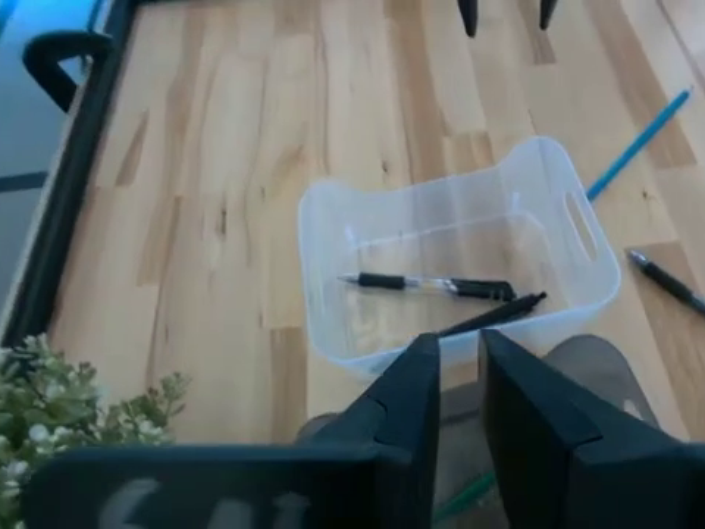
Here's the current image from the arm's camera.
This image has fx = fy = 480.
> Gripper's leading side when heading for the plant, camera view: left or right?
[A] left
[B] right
A
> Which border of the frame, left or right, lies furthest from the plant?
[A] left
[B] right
B
